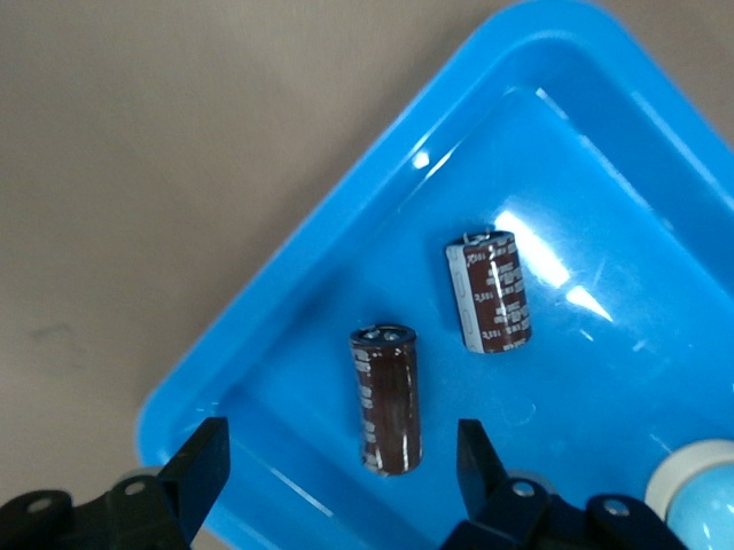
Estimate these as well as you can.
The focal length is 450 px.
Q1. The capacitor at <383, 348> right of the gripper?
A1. yes

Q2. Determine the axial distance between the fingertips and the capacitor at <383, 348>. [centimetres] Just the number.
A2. 1.8

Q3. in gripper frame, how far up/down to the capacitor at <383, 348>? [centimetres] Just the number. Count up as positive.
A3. 3.3

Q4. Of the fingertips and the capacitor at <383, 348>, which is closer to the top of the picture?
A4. the capacitor at <383, 348>

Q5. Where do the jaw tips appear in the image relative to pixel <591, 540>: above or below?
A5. above

